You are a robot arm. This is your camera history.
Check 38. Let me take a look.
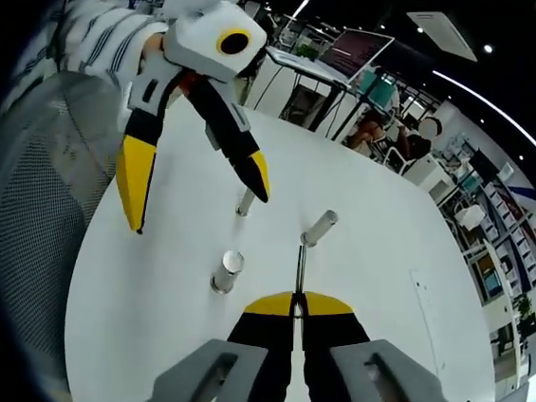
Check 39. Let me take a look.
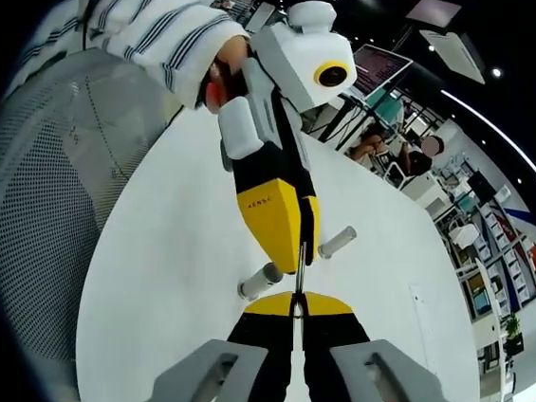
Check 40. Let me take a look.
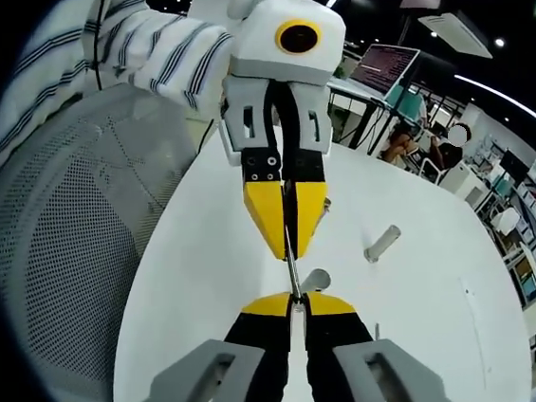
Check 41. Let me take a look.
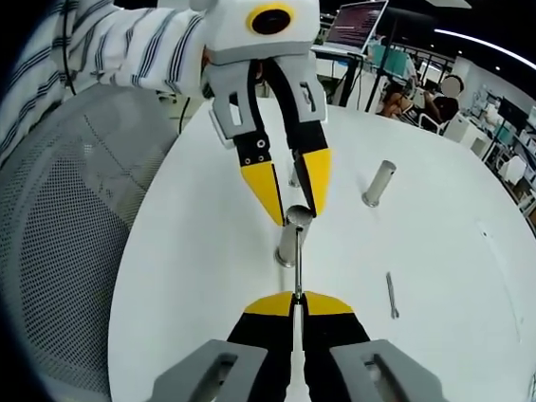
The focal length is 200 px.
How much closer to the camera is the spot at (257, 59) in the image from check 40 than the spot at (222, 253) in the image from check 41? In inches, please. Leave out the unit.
3.1
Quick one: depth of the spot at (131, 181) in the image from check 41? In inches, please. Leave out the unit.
9.3
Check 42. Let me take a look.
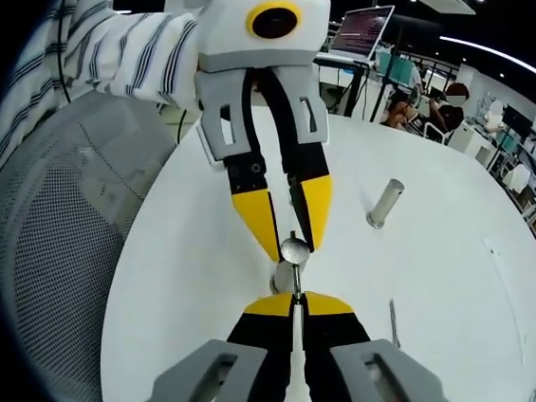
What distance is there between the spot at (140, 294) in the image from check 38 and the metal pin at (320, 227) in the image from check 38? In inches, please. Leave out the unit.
9.1
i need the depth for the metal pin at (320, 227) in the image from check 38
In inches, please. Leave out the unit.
10.2
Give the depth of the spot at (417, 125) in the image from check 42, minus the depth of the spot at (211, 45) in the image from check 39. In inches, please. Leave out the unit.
56.0
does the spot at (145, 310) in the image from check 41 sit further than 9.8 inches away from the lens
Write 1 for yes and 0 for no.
0
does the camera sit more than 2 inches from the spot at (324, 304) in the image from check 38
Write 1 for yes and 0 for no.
1
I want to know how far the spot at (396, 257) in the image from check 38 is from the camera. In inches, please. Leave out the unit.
13.7
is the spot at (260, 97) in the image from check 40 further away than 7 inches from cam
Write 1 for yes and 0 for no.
0
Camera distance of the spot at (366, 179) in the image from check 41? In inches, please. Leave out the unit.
11.2
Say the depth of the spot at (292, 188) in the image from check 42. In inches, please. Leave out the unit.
4.9
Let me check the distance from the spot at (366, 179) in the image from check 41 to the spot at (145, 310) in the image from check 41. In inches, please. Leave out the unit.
13.0
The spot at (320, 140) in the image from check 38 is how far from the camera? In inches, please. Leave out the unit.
22.2
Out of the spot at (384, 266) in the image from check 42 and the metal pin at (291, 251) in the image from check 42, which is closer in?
metal pin at (291, 251) in the image from check 42
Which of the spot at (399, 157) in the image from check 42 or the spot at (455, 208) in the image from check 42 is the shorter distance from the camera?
spot at (455, 208) in the image from check 42
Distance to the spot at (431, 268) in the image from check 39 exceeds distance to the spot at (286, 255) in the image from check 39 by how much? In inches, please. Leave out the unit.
14.3
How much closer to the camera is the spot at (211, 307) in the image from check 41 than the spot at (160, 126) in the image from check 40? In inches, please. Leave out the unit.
4.5
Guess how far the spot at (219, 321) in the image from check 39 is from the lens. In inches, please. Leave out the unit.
6.7
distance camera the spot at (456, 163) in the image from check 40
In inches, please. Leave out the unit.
56.5
